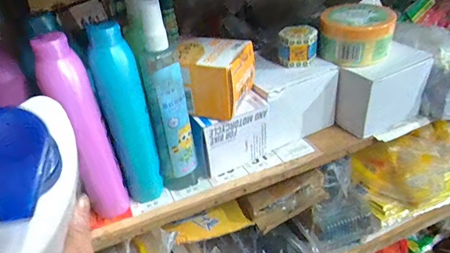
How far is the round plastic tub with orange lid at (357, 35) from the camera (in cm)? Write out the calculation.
Edges: (319, 35), (393, 35)
Physical size: about 10.2 cm
Size in pixels = 393 - 319 = 74 px
Focal length: about 350 px
Distance = focal length * physical size / size in pixels = 350 * 10.2 / 74 = 48.2 cm
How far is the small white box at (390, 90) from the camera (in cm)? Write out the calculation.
Edges: (339, 71), (430, 71)
Physical size: about 12.8 cm
Size in pixels = 430 - 339 = 91 px
Distance = focal length * physical size / size in pixels = 350 * 12.8 / 91 = 49.2 cm
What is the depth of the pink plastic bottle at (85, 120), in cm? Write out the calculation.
Edges: (44, 34), (117, 218)
Physical size: about 19.9 cm
Size in pixels = sqrt((117 - 44)^2 + (218 - 34)^2) = 198 px
Distance = focal length * physical size / size in pixels = 350 * 19.9 / 198 = 35.2 cm
